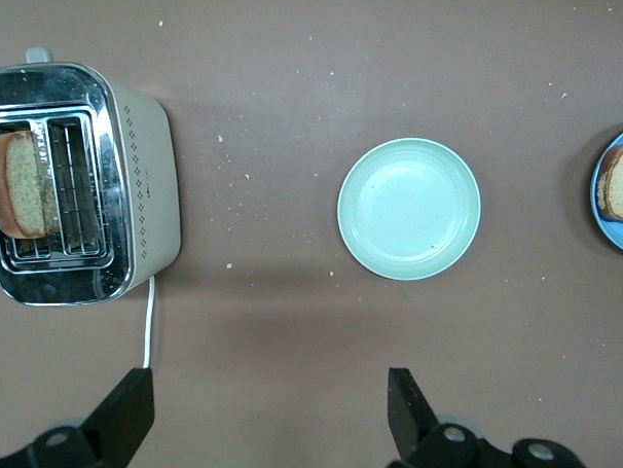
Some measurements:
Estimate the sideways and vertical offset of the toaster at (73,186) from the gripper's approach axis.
Left 0.228 metres and up 0.081 metres

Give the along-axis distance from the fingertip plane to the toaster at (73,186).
0.264 metres

